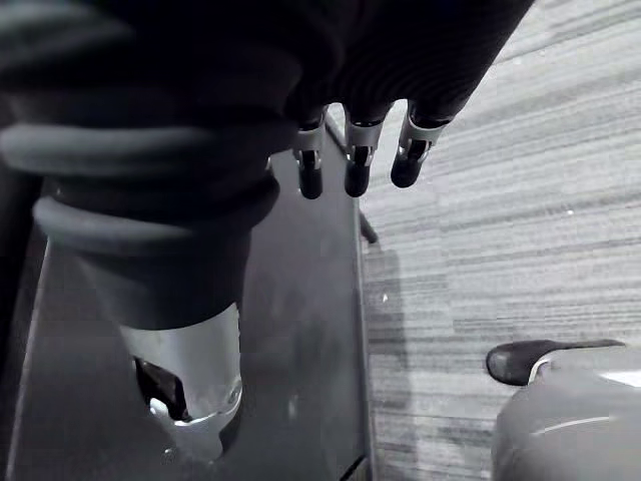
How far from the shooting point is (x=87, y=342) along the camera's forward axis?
0.107 metres

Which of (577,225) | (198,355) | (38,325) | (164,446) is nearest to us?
(198,355)

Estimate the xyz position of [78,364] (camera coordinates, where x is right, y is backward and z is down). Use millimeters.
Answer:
(-80, -103, 39)

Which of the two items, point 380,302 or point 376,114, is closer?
point 376,114

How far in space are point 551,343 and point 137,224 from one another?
24.20 inches

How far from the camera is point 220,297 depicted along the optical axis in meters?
0.060

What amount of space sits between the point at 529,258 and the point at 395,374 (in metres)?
0.321

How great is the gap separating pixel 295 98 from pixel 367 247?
623mm

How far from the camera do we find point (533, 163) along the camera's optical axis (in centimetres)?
57.2

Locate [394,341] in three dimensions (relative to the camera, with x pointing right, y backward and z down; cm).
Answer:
(16.2, -60.2, 18.0)

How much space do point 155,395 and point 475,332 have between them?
1.926 feet

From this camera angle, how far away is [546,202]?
0.545m

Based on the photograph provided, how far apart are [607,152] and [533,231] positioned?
0.607ft

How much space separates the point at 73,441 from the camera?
0.319 ft

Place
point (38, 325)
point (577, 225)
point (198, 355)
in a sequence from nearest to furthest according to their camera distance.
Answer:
point (198, 355)
point (38, 325)
point (577, 225)

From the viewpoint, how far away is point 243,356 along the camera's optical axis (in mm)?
185

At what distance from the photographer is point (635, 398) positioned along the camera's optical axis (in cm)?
14.8

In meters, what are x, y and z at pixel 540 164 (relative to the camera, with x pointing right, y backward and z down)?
(0.425, -0.566, -0.160)

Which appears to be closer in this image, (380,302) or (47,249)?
(47,249)

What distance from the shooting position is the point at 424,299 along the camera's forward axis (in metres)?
0.596

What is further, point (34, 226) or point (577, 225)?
point (577, 225)

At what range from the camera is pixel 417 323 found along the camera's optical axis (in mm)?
591

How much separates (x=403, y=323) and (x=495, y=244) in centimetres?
22.7
